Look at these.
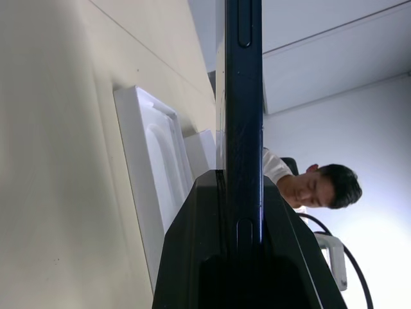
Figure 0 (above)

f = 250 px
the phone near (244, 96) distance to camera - 62 mm
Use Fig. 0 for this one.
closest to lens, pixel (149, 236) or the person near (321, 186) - pixel (149, 236)
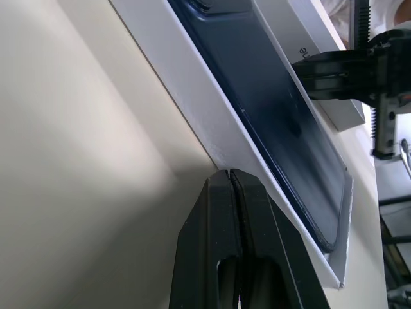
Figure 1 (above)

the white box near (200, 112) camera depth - 101 mm
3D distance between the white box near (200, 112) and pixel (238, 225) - 51 mm
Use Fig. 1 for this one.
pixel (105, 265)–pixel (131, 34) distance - 89 mm
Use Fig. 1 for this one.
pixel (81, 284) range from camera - 65 mm
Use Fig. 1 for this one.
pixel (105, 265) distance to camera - 69 mm
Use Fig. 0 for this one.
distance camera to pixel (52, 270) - 131 mm
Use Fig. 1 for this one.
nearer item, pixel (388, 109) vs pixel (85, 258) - pixel (85, 258)
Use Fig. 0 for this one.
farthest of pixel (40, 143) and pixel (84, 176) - pixel (84, 176)
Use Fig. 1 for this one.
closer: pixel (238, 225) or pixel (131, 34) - pixel (238, 225)
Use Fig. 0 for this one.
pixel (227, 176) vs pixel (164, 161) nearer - pixel (227, 176)
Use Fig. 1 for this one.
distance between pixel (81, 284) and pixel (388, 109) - 191 mm
